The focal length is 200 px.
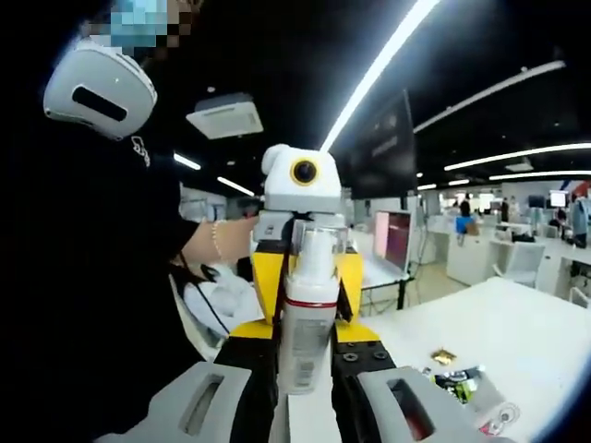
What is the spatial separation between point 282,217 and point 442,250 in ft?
13.03

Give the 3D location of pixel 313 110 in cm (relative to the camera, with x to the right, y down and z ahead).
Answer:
(10.1, -190.5, 266.7)

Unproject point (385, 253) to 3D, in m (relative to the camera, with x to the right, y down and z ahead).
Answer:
(0.352, 0.102, 0.825)

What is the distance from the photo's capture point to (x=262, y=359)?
0.07 m

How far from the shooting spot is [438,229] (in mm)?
2931

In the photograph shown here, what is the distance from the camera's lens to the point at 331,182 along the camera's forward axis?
7.49 inches

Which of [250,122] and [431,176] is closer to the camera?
[250,122]

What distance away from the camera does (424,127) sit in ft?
9.25

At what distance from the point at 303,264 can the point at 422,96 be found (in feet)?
10.67

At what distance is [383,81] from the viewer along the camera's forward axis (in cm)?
186.5

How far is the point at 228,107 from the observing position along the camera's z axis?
6.419 feet

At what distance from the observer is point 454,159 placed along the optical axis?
4005 millimetres

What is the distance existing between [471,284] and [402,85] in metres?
2.91

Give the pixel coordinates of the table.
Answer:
(526, 323)

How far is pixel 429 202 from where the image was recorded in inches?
183.02

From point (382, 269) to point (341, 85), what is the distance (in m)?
2.42

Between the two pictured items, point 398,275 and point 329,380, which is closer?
point 329,380
